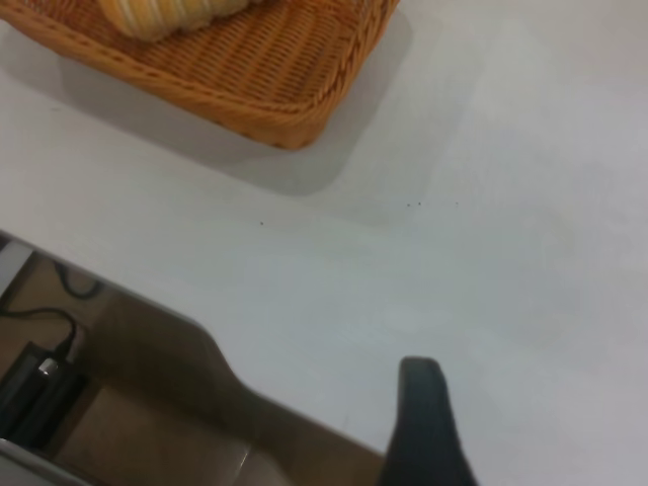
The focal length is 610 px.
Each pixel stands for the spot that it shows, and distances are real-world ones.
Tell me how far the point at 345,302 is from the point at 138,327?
3.056 feet

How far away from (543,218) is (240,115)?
0.764 ft

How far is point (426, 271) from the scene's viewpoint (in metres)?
0.436

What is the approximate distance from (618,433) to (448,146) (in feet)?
0.758

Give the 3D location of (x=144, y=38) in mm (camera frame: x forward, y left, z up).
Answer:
(472, 133, 159)

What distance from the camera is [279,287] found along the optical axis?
0.429 metres

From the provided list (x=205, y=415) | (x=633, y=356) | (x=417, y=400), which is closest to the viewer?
(x=417, y=400)

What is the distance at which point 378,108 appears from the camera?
48.5cm

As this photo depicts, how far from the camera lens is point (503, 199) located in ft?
1.503

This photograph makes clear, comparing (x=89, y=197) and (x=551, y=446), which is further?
(x=89, y=197)

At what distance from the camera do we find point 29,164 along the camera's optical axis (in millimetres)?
459

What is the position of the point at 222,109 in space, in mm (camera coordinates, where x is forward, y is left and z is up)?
(381, 60, 85)

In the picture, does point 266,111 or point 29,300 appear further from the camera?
point 29,300

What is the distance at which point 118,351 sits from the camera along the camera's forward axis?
1246 millimetres

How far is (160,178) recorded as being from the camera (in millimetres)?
457

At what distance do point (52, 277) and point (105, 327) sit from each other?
16.5 centimetres

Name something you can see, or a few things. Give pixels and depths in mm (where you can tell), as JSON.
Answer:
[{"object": "bread", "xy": [162, 12]}, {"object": "basket", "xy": [253, 81], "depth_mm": 475}, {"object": "cable", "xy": [67, 343]}]

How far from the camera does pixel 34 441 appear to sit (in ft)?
3.716
